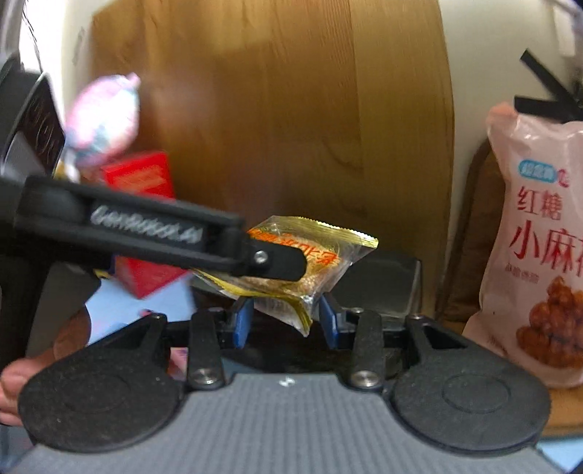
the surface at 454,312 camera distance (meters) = 0.255
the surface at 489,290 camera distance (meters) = 0.190
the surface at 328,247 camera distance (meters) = 0.152
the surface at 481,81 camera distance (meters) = 0.178
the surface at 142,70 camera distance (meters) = 0.348
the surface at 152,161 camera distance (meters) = 0.327
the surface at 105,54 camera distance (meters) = 0.366
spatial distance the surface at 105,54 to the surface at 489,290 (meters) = 0.704
